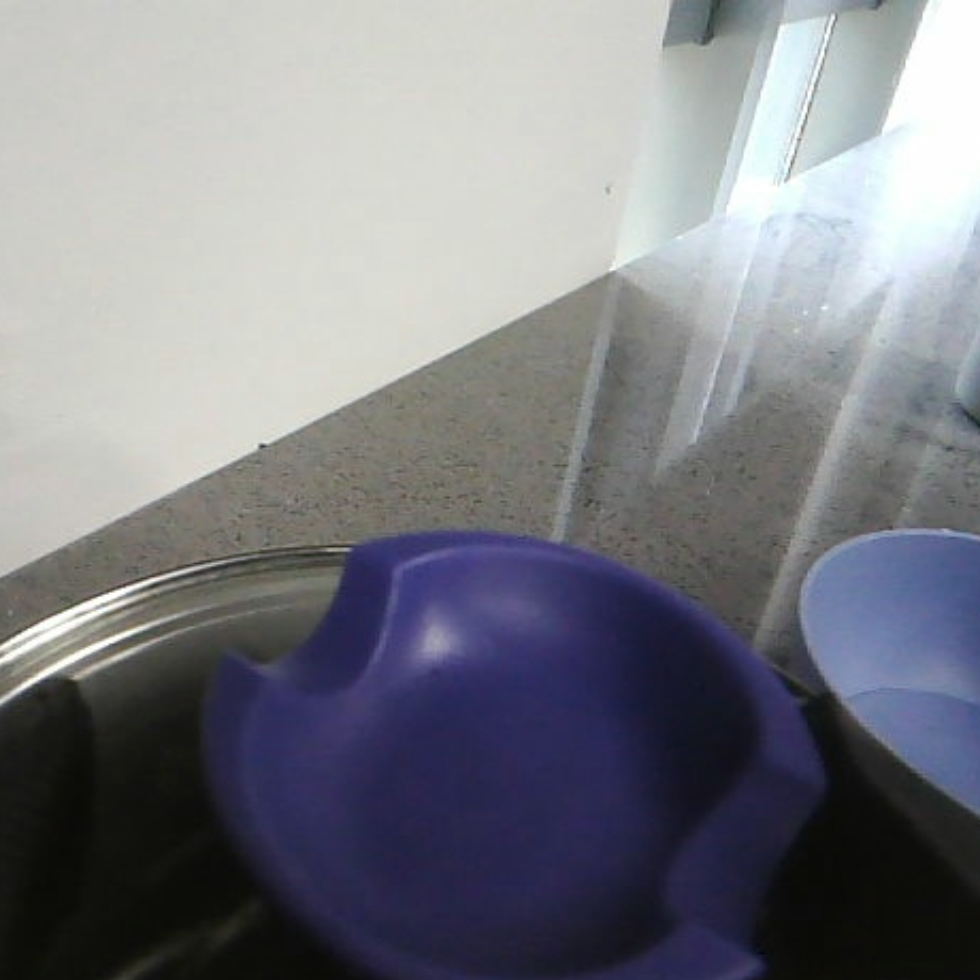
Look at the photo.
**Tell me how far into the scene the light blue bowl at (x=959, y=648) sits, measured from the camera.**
0.399 m

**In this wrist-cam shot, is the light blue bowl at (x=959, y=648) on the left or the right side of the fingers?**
right

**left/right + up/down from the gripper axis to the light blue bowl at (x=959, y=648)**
right: 0.202 m / down: 0.132 m

